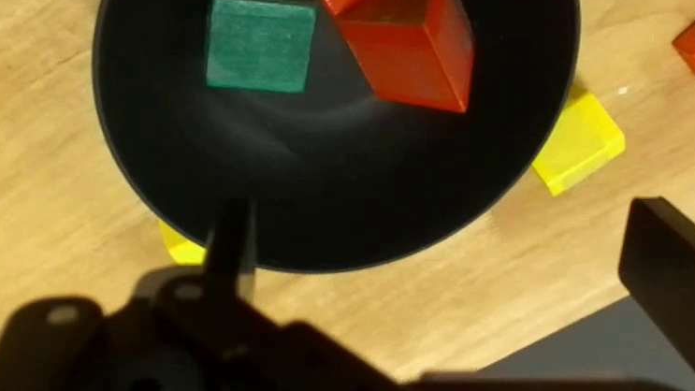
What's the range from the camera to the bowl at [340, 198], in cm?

30.3 cm

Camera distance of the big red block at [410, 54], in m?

0.250 m

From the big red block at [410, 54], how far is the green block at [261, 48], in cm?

5.8 cm

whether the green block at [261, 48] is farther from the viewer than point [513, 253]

nope

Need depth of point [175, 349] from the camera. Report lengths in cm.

11.0 cm

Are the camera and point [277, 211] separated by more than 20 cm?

yep

